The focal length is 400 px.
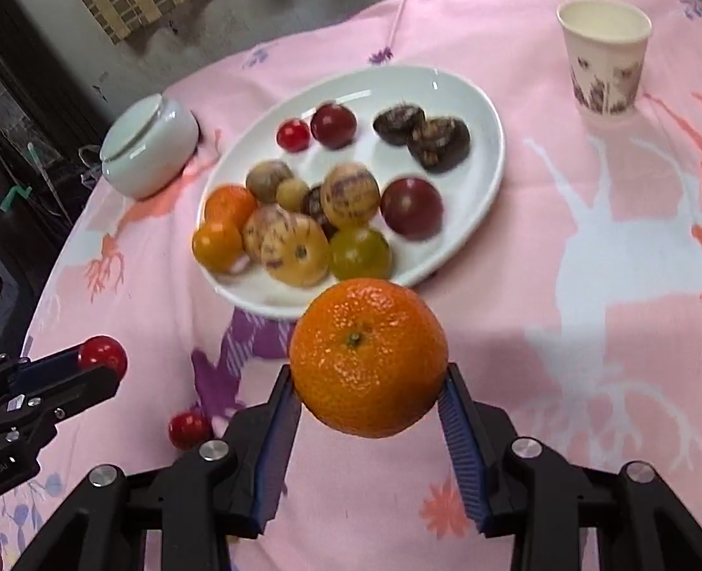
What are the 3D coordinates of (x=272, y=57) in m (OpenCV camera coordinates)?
(-0.115, -0.321, 0.483)

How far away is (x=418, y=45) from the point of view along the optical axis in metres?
0.360

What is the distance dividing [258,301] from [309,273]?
4.1 cm

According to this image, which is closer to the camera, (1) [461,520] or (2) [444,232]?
(1) [461,520]

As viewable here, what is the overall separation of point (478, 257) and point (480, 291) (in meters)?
0.024

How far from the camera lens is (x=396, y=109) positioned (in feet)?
0.972

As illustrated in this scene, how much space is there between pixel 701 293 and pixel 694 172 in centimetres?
9.5

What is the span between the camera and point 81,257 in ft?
1.451

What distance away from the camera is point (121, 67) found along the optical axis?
1.038 metres

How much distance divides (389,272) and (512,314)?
7.7 centimetres

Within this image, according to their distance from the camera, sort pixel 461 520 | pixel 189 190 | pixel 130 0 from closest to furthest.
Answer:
pixel 461 520
pixel 189 190
pixel 130 0

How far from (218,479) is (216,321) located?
242 mm

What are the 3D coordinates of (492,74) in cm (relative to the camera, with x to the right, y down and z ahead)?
(12.7, -19.2, 30.5)

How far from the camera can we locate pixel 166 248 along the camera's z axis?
14.57 inches

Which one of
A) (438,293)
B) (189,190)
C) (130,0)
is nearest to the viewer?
(438,293)

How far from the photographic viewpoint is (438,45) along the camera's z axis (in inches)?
13.73

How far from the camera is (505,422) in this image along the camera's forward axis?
8.8 centimetres

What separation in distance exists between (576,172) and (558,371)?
14.0 cm

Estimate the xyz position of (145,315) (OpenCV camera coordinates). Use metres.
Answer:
(-0.196, 0.029, 0.338)

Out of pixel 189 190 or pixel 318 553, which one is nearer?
pixel 318 553

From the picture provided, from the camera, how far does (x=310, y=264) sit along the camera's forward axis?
251 mm

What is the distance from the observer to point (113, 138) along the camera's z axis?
1.304 ft

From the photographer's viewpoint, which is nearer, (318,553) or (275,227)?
(318,553)
